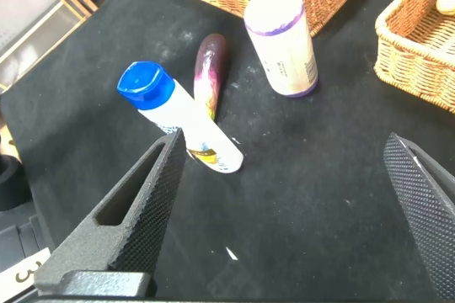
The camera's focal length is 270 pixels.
[request] Would a 0.06 m slot accommodate the eggplant widthwise? Yes or no?
[reply] yes
[request] How far are the bottle at (151,89) and the eggplant at (211,63) from each other?
[reply] around 0.203 m
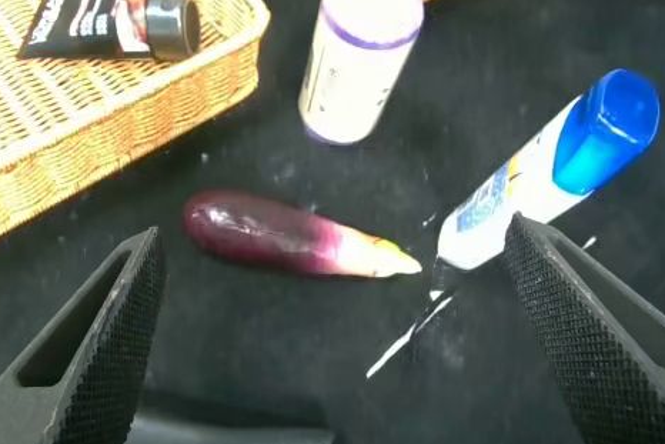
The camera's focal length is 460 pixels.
[request] Would a 0.015 m slot accommodate the blue cap widthwise? Yes or no?
[reply] no
[request] How far are the eggplant at (247,227) and the blue cap at (610,130) from each other?
[reply] around 0.201 m
